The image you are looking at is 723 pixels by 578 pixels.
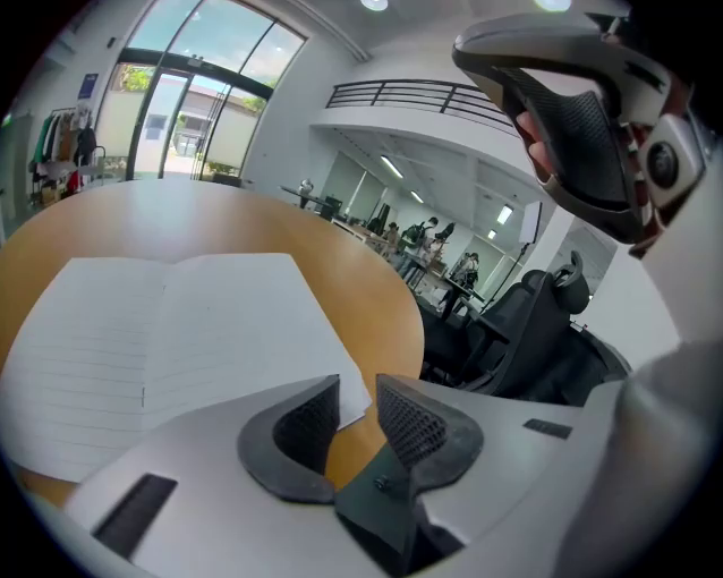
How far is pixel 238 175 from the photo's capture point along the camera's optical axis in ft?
9.033

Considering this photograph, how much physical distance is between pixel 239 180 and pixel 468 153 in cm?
401.4

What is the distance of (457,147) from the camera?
178.1 centimetres

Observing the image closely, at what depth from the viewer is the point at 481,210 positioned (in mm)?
3521

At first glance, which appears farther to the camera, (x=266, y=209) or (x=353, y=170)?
(x=353, y=170)

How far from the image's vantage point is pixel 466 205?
3.873m

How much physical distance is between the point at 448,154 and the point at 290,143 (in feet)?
10.810

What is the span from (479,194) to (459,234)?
8.019 feet

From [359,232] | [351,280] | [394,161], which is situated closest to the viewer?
[351,280]

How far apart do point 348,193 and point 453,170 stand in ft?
11.287

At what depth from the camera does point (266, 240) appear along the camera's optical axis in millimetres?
286

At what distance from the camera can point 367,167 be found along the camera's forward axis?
494.0cm

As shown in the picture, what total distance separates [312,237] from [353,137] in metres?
5.171

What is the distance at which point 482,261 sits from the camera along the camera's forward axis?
4854mm

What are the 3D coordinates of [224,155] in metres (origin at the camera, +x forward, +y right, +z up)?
(2.392, -2.738, 2.732)

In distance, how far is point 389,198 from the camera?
5705 millimetres

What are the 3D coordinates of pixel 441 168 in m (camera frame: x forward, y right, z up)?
(2.944, 1.643, 2.487)

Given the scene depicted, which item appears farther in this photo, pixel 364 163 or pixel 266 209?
pixel 364 163

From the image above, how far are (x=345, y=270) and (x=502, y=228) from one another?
4983 mm

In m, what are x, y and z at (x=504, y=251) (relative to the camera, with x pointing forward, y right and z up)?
(4.394, 4.445, 1.203)

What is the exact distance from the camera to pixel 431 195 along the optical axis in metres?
4.771

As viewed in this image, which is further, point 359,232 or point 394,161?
point 394,161

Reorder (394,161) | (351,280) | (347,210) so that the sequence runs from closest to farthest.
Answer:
1. (351,280)
2. (394,161)
3. (347,210)
